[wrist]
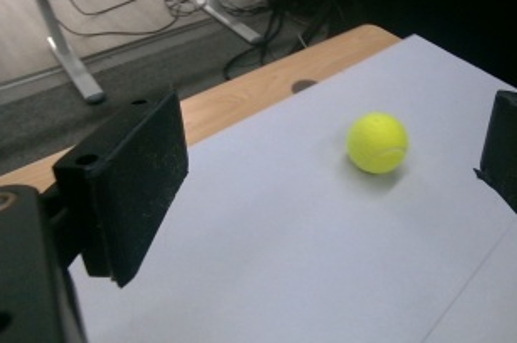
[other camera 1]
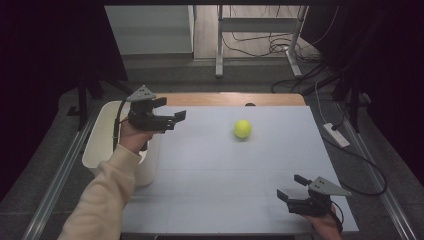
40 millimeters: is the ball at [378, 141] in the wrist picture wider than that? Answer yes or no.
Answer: Yes
